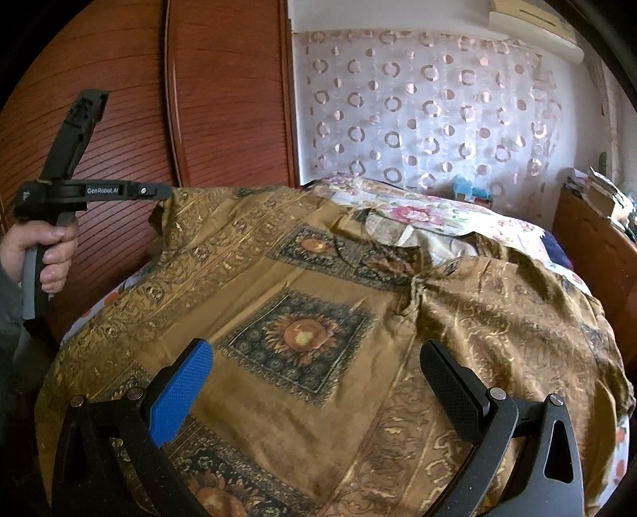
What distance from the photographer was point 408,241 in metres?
0.375

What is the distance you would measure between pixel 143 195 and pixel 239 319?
190 mm

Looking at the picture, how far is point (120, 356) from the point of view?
22.1cm

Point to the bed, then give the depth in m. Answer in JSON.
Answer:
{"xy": [418, 215], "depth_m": 1.098}

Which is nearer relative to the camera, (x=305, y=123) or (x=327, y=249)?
(x=327, y=249)

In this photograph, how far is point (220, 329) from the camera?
0.248m

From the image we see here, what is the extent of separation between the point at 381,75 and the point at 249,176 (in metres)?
1.483

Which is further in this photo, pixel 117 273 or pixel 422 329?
pixel 117 273

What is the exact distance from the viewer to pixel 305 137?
7.070 feet

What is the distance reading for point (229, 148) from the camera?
0.937 metres

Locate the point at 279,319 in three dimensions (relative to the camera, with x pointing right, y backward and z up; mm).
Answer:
(-39, -259, -47)

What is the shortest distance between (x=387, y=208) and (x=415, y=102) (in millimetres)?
1190

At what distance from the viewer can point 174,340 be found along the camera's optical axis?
9.36 inches

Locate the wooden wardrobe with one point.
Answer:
(120, 100)

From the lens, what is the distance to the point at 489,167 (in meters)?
1.503

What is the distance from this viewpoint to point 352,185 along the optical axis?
1.378 metres

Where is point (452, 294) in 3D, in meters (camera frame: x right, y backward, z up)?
(0.163, -0.270, -0.023)

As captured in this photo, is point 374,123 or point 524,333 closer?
point 524,333

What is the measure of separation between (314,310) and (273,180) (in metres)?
1.163
